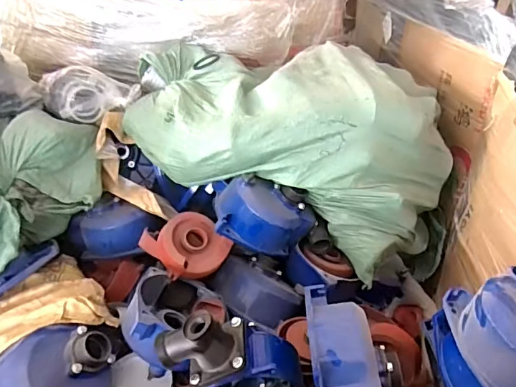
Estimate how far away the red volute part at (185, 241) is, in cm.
106.3
